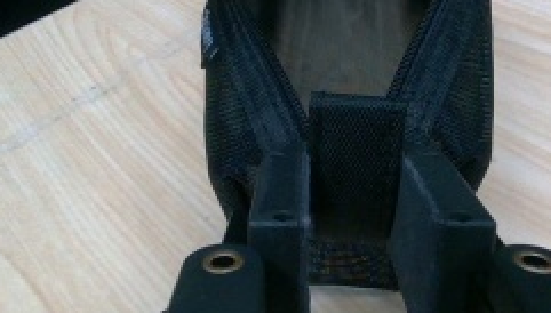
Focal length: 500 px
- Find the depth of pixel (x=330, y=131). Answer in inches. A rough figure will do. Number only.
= 4
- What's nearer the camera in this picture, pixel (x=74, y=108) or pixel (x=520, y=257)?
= pixel (x=520, y=257)
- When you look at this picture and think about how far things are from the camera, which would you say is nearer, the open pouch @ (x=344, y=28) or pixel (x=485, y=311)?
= pixel (x=485, y=311)
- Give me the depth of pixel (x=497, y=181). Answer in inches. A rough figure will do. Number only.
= 7
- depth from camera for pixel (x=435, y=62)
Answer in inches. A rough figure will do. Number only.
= 5
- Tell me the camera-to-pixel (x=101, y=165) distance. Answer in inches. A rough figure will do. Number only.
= 8
